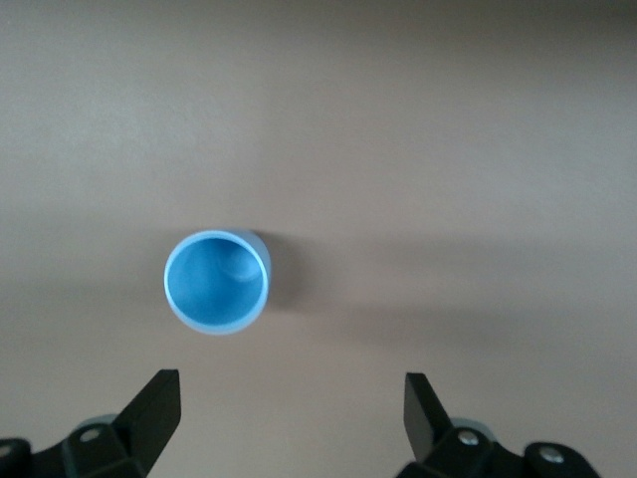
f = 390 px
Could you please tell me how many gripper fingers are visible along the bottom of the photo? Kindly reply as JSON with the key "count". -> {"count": 2}
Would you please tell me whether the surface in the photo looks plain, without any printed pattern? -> Yes, it looks plain.
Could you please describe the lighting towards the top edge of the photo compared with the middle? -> Darker towards the top edge.
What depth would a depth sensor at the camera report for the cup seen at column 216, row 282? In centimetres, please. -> around 37.4 centimetres
